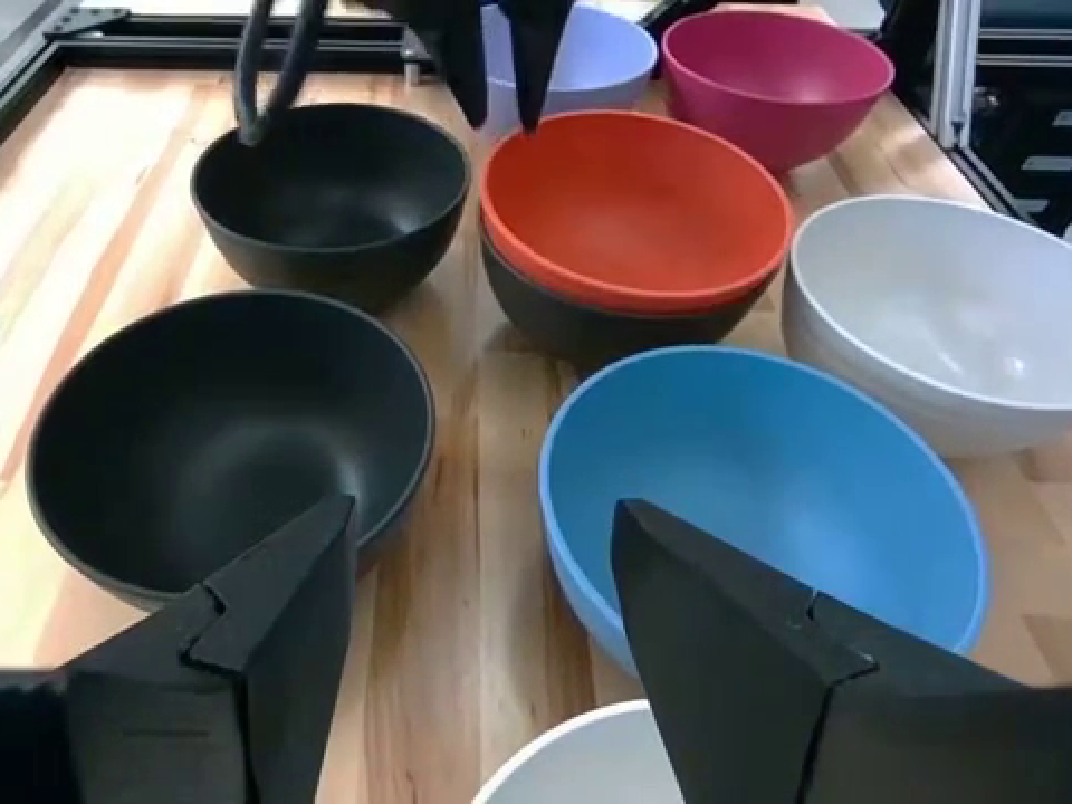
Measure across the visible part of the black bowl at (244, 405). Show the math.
Real span ≈ 15.0 cm
Edges: (28, 479), (432, 404)
Span in the image = sqrt((432 - 28)^2 + (479 - 404)^2) = 411 px
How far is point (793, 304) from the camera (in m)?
0.338
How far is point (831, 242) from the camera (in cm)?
37.4
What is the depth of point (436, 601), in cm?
30.4
